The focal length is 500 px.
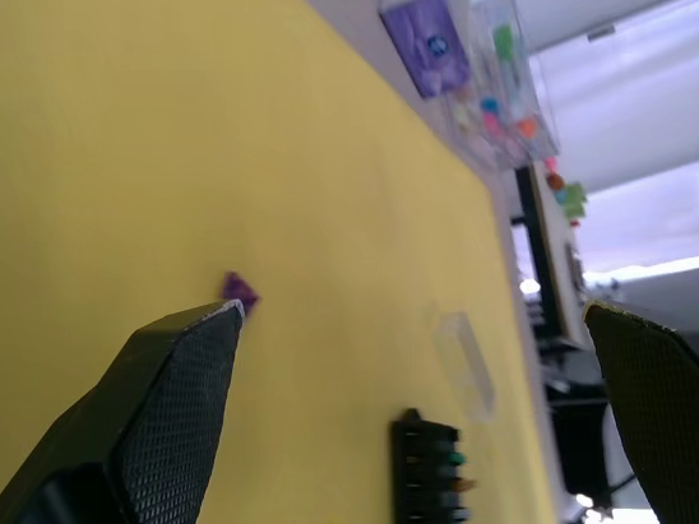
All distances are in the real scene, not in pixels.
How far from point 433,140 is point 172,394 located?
1.690 feet

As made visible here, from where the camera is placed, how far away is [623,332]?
0.280 ft

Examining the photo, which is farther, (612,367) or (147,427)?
(612,367)

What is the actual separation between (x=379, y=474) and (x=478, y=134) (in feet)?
1.75

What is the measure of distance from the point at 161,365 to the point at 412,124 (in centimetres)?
46.0

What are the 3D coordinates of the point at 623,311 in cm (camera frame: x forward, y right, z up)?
(8.7, 4.9, -0.9)

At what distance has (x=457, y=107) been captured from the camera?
694 millimetres

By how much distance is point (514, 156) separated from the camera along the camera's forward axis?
0.75m

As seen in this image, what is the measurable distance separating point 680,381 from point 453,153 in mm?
575

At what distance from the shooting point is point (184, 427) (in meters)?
0.07

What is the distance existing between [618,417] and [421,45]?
517mm

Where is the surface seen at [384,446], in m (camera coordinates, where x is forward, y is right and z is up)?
(0.275, 0.019, -0.102)

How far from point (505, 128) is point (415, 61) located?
0.619 ft

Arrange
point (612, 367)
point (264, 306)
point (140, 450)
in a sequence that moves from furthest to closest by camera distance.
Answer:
point (264, 306) → point (612, 367) → point (140, 450)

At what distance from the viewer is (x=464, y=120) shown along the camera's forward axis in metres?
0.69

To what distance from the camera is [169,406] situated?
0.07 m

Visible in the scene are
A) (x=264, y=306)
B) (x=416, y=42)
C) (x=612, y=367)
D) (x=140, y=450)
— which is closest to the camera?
(x=140, y=450)

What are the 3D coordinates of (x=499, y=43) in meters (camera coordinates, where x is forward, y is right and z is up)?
(0.674, 0.203, 0.296)

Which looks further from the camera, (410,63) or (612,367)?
(410,63)

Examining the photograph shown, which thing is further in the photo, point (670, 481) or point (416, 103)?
point (416, 103)

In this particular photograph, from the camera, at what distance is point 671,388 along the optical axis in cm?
7.1

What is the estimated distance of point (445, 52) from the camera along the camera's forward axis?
53.9 centimetres

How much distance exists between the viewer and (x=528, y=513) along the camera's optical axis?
1.598 ft
